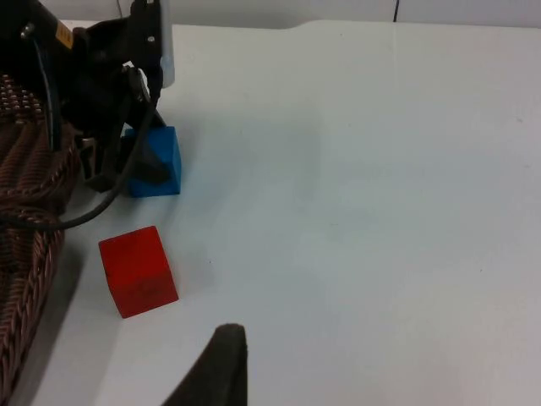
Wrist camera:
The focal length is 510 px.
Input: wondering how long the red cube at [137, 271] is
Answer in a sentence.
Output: That's around 6.7 centimetres.
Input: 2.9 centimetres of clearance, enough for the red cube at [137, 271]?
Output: No
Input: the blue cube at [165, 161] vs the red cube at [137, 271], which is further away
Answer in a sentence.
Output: My answer is the blue cube.
